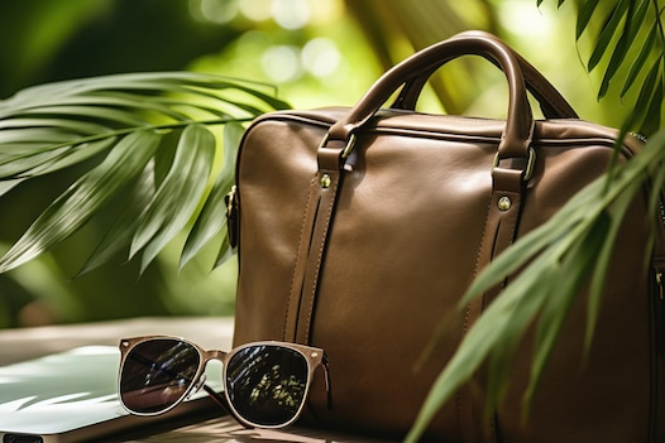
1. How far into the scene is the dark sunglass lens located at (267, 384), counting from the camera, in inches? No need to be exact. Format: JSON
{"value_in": 50}
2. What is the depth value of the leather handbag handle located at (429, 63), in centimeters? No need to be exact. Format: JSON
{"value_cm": 130}
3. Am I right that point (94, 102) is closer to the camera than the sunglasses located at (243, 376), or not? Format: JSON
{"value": false}
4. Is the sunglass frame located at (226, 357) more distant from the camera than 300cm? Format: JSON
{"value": false}
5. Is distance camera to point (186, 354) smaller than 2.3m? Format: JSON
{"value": true}
